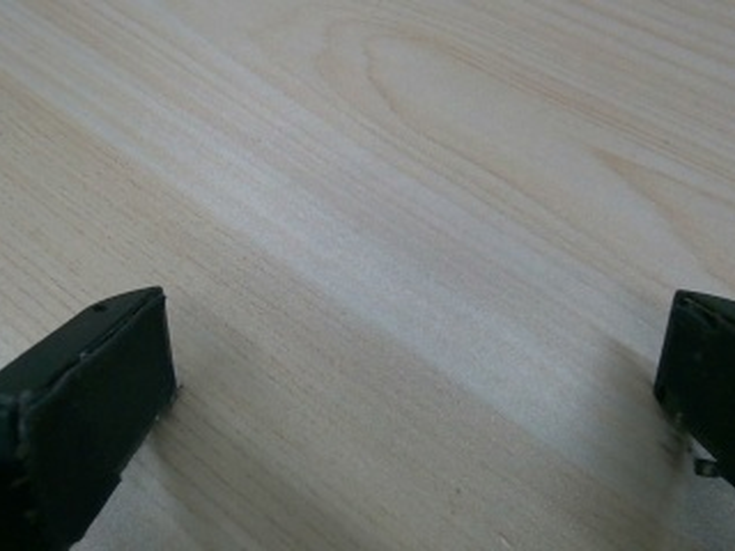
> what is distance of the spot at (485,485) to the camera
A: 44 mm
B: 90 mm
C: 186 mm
B
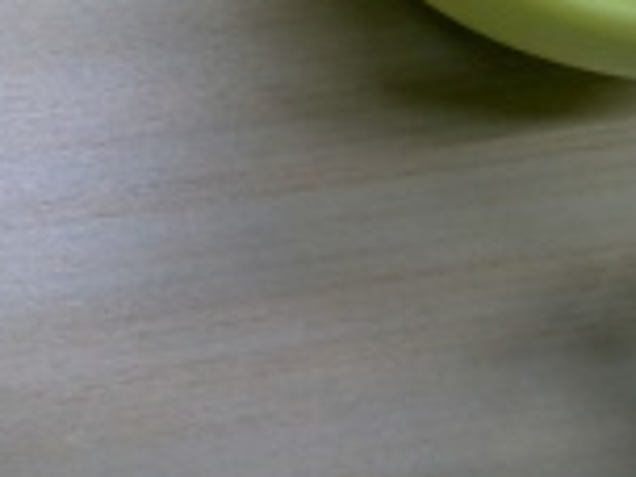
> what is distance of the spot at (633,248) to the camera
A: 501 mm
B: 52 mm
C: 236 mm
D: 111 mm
D
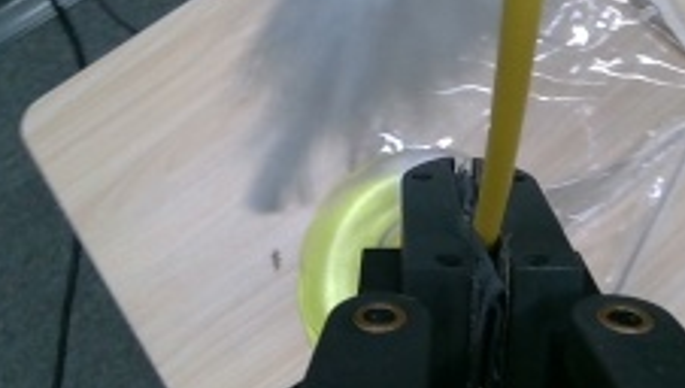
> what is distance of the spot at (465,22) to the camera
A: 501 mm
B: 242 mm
A
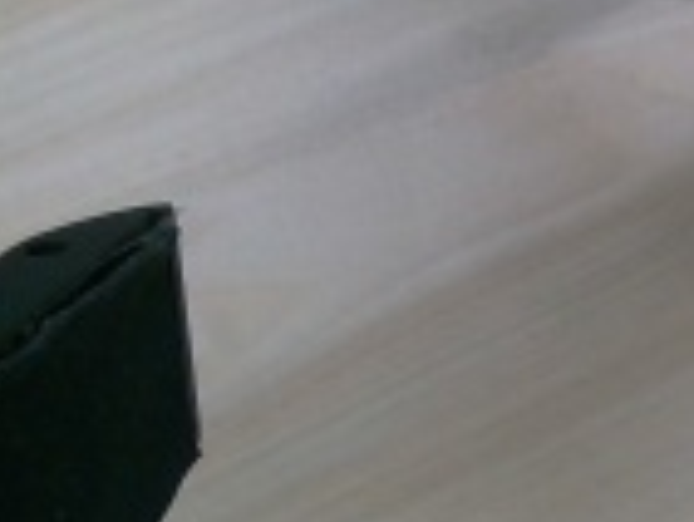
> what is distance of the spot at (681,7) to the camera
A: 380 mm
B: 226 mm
B
